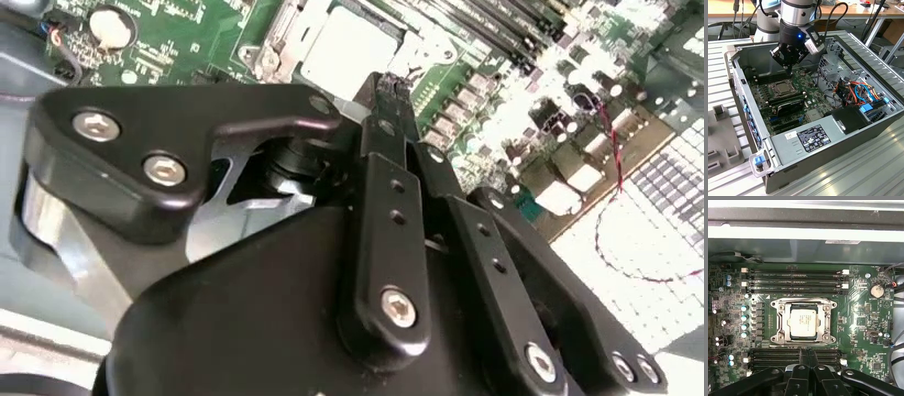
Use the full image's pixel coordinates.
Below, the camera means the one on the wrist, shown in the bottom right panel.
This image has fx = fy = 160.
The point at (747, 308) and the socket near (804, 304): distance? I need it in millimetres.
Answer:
about 89 millimetres
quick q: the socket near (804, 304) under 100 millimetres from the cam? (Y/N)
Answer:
N
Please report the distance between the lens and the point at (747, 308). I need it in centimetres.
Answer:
about 25.1 centimetres
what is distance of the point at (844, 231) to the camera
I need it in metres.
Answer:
about 0.104 metres
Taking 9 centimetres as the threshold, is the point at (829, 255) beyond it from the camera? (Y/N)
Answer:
Y
